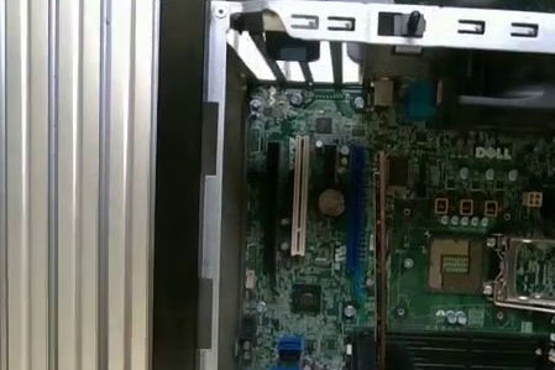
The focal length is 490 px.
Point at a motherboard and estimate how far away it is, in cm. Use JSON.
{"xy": [354, 170], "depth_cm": 35.5}
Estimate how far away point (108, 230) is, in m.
0.38
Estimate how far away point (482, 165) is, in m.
0.36
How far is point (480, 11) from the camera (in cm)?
19.9
